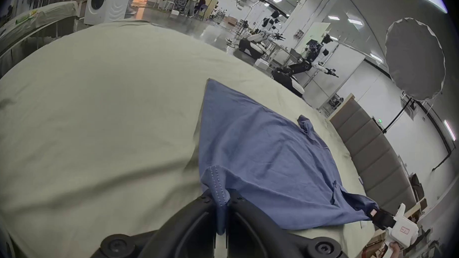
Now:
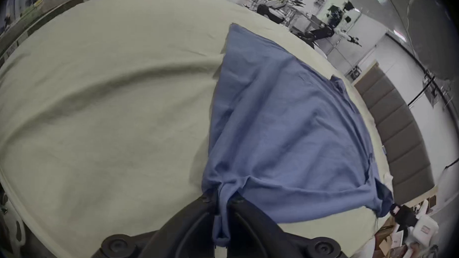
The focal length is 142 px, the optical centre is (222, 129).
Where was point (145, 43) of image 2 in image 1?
[119, 131]
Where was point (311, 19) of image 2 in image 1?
[290, 53]
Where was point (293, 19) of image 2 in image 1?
[273, 53]
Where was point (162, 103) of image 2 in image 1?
[138, 205]
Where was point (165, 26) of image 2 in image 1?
[138, 101]
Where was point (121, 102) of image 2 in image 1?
[108, 203]
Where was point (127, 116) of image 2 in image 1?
[114, 216]
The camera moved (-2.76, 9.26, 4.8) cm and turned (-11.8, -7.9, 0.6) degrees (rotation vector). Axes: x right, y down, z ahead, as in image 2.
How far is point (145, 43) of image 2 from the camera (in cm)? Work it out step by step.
Match in image 1: (119, 131)
Lens distortion: too large to triangulate
Depth by eye ≈ 16.9 cm
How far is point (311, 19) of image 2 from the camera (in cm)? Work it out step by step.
Match in image 1: (290, 53)
Lens distortion: too large to triangulate
Depth by eye ≈ 239.1 cm
